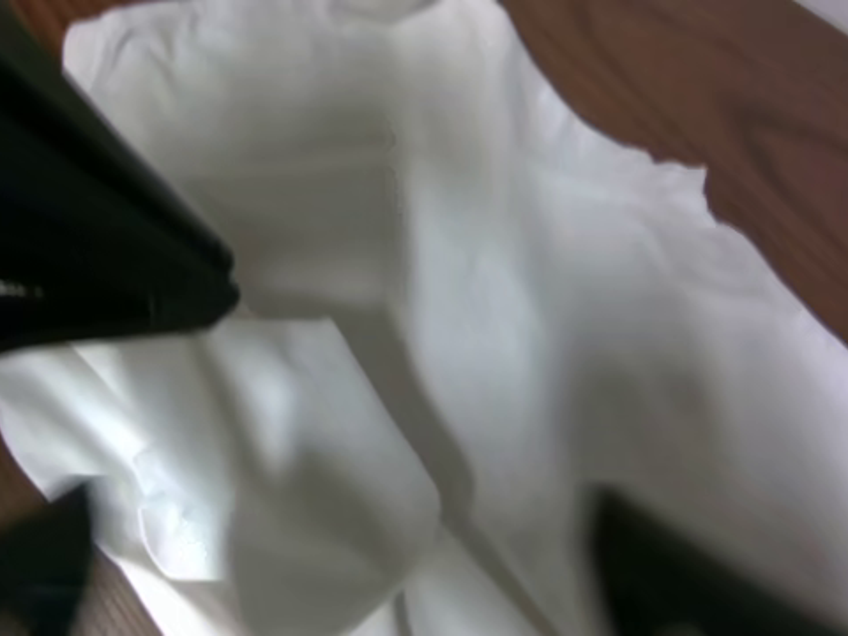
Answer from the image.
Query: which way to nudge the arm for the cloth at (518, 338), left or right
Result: right
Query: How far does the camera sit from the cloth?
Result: about 9.4 inches
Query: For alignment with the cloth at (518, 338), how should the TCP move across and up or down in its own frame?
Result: right: 2.9 inches, then down: 1.5 inches
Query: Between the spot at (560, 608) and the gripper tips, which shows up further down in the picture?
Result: the spot at (560, 608)
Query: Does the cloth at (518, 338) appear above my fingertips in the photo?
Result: yes
